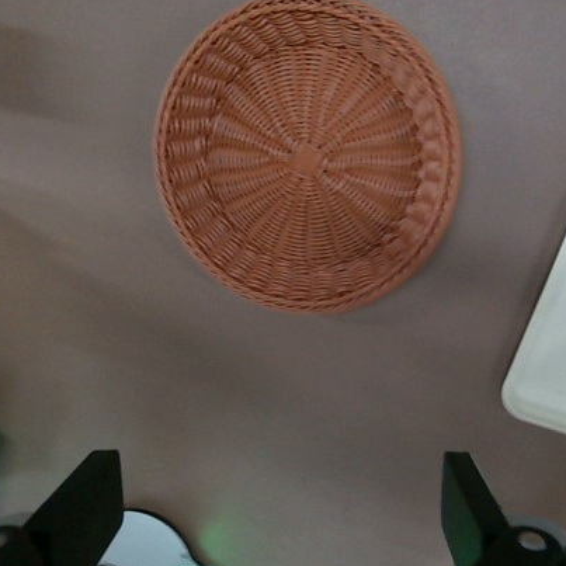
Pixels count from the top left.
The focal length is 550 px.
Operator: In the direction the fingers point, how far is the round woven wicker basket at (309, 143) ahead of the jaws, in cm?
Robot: 40.4
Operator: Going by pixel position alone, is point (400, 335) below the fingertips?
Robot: no
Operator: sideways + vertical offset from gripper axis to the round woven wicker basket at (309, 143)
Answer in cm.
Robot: 0.3 left; 12.8 up
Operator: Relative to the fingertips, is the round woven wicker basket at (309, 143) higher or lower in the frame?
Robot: higher
